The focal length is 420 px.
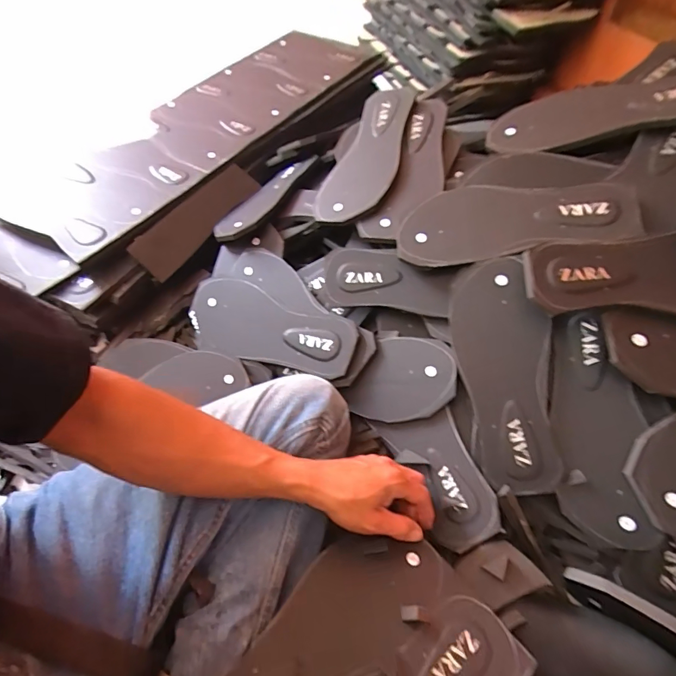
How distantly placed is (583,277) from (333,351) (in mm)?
279

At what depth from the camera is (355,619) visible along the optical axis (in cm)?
37.0

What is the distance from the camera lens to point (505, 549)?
413mm

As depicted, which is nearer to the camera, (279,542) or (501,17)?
(279,542)

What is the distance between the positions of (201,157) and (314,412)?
1.726ft

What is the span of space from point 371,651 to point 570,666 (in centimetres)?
17.4

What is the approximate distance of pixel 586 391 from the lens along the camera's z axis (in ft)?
1.414

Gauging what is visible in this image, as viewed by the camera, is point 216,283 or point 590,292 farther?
point 216,283

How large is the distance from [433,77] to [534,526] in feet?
3.231

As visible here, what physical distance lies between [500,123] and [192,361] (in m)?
0.515

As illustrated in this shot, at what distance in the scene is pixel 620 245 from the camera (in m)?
0.414

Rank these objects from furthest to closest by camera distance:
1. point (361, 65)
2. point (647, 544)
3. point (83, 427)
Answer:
point (361, 65), point (647, 544), point (83, 427)

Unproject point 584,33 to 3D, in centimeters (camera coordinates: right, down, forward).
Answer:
(49.3, -60.8, 83.3)

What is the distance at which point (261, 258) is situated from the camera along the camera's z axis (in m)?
0.608

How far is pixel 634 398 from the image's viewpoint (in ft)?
1.370

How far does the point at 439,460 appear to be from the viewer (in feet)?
1.519

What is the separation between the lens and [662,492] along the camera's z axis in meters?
0.387

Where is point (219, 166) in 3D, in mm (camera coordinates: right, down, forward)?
(-200, -289, 702)

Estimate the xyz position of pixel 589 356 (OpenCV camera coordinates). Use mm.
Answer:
(263, 19, 435)

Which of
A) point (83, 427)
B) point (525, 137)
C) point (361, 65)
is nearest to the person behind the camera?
point (83, 427)

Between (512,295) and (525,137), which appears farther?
(525,137)

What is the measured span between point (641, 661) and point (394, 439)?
281 millimetres

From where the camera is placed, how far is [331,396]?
456mm
